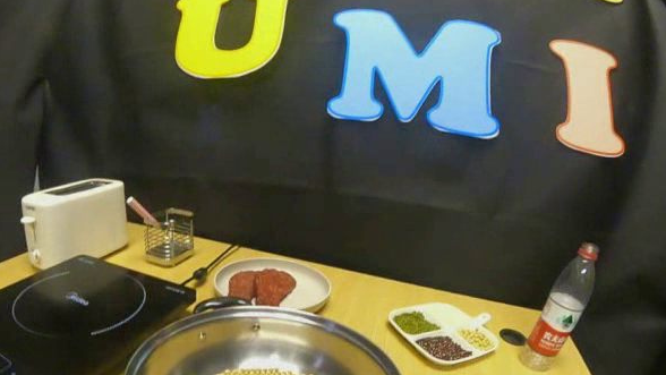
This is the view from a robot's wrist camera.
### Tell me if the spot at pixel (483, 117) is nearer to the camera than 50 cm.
No.

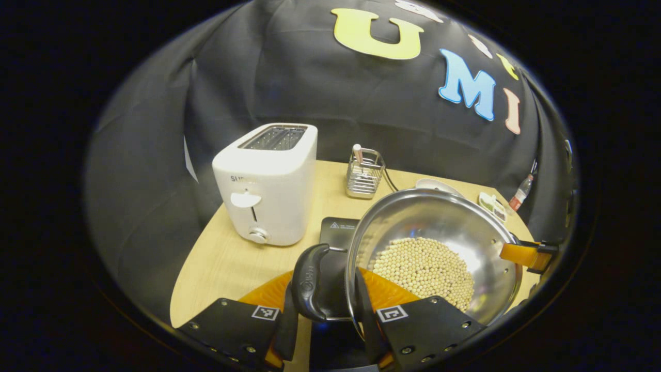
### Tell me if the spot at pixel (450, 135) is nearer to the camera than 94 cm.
Yes.

